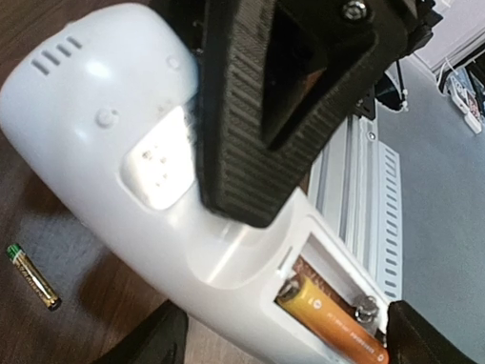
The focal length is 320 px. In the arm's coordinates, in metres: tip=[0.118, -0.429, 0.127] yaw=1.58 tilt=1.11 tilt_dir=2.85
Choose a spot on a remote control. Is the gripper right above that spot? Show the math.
Remote control: at (92, 124)
Where the gripper would land: (285, 319)
Error right in the image ≈ -0.065 m
Error up in the image ≈ 0.022 m
Image right, in the arm's axes = (cos(yaw), sin(yaw)) = (cos(1.58), sin(1.58)) = (-0.009, 1.000)
Image up, in the arm's axes = (-sin(yaw), cos(yaw)) = (-1.000, -0.009)
Move = error right · image right + error up · image up = -0.065 · (-0.009, 1.000) + 0.022 · (-1.000, -0.009) = (-0.021, -0.065) m
Target = tip + move = (0.118, -0.429) + (-0.021, -0.065) = (0.097, -0.494) m
Length of the move = √((-0.021)² + (-0.065)²) = 0.068 m
Lined up (within 0.02 m)? 0.068 ≥ 0.02, so no
